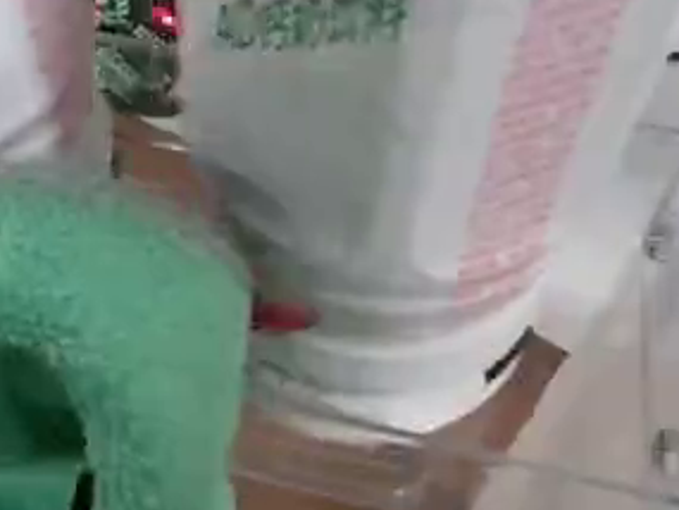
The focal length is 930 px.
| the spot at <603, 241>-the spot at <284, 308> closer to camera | The spot at <284, 308>. |
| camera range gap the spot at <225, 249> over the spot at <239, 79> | 2.1 cm. |
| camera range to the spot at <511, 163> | 11.3 cm. |
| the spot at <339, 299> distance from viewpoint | 13.4 cm. |
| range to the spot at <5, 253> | 11.6 cm. |
